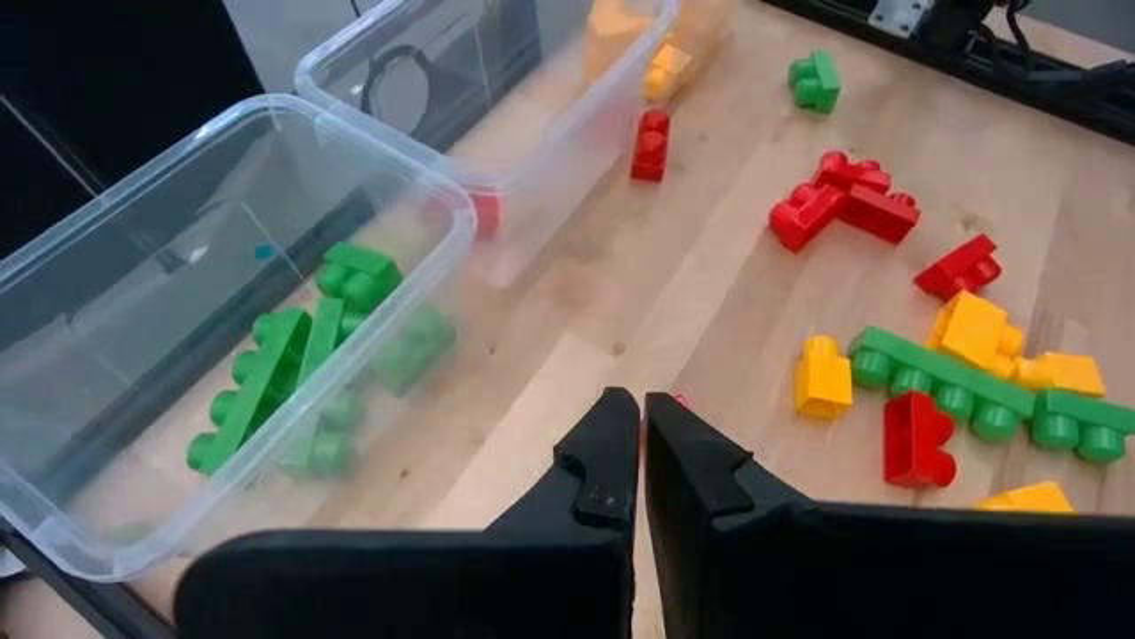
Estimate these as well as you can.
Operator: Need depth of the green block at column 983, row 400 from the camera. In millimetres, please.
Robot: 416 millimetres
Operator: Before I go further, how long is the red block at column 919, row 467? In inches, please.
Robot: 2.6 inches
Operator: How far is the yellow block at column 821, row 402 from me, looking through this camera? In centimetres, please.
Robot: 41.3 centimetres
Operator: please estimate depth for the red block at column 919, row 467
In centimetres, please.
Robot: 38.6 centimetres
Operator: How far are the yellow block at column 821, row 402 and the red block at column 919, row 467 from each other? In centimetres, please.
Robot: 7.4 centimetres
